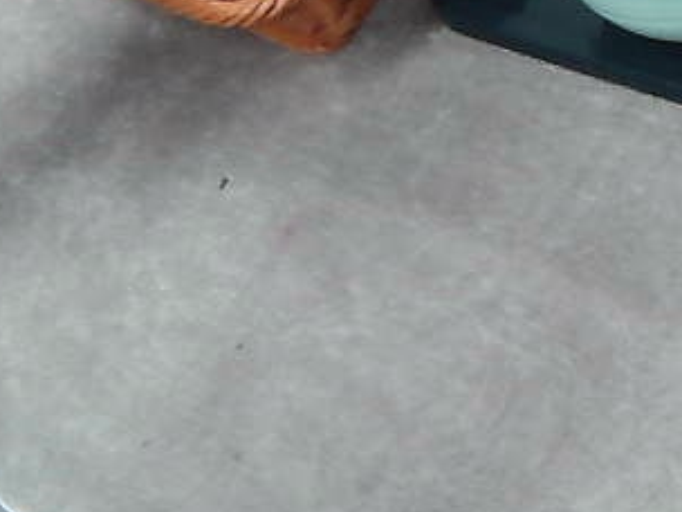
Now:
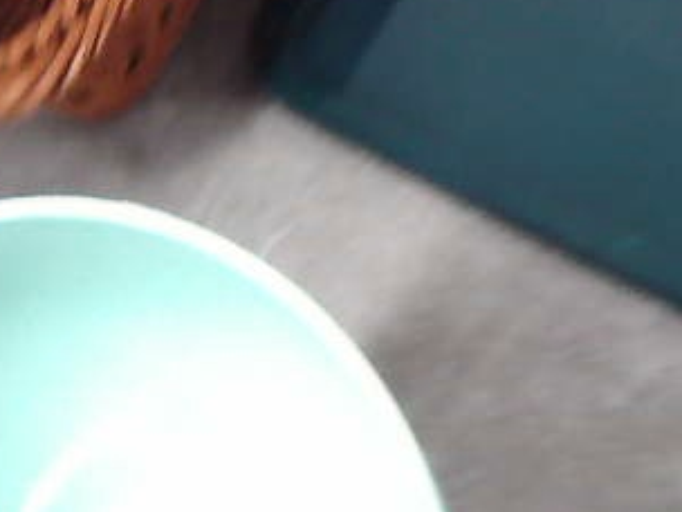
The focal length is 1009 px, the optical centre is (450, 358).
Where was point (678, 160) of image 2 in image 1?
out of view
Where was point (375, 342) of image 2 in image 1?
[516, 171]
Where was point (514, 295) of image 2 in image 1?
[618, 127]
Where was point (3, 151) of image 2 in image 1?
[261, 83]
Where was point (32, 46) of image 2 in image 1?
out of view
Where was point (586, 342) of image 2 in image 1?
[672, 151]
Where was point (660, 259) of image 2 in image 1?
out of view
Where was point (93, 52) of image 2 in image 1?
out of view
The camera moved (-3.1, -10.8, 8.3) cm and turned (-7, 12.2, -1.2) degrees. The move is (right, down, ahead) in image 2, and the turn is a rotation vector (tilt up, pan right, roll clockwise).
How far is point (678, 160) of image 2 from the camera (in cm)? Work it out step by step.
In image 1: out of view, so can't triangulate
Depth ≈ 26.6 cm
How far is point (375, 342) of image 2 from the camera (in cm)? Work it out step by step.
In image 1: (516, 171)
Lens distortion: small
With the camera's turn undone = (516, 171) rotated by (7, -12.2, 1.2) degrees = (304, 36)
Disparity in y = 36 - 342 = -306 px
Pixels from centre = 36 - 358 = -322 px
Depth = (focal length * move down - pixels from centre * move ahead) / disparity = (1009 * (-10.8) - (-322) * 8.3) / (-306) = (-10897.2 - (-2672.6)) / (-306) = -8224.6 / (-306) = 26.9 cm
